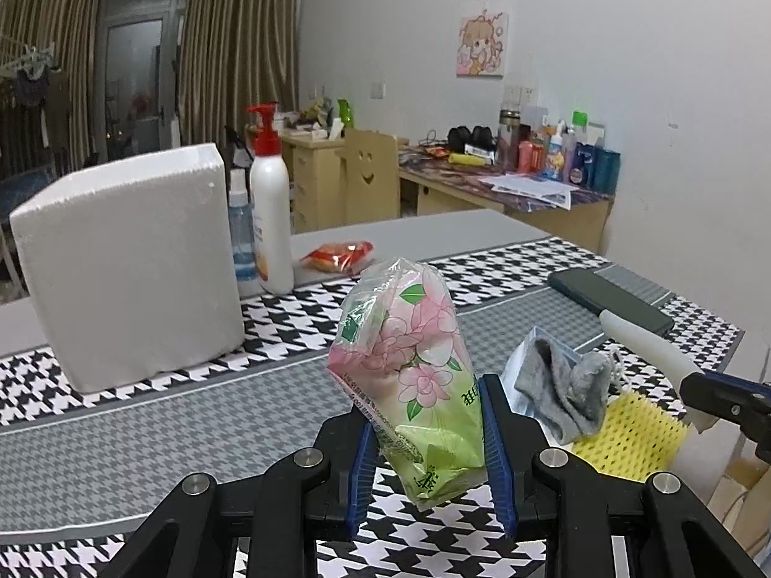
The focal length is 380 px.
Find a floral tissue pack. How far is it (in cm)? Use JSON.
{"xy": [411, 376], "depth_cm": 10.2}
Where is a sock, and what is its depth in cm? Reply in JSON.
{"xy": [569, 388], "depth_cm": 23.1}
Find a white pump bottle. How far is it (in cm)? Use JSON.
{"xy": [270, 221], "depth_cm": 35.8}
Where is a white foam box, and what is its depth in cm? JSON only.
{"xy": [124, 264], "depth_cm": 20.5}
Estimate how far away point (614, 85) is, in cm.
105.5
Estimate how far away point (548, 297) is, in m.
0.445
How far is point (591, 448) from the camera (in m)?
0.225
